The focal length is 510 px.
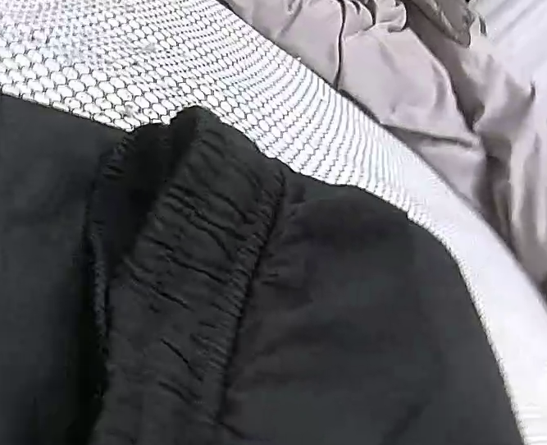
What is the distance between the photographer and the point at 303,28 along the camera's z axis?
0.572 metres

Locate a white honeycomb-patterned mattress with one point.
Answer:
(10, 11)

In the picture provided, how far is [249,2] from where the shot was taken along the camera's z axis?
0.541 meters

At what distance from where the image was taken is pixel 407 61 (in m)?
0.641

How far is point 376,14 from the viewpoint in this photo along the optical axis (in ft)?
2.112
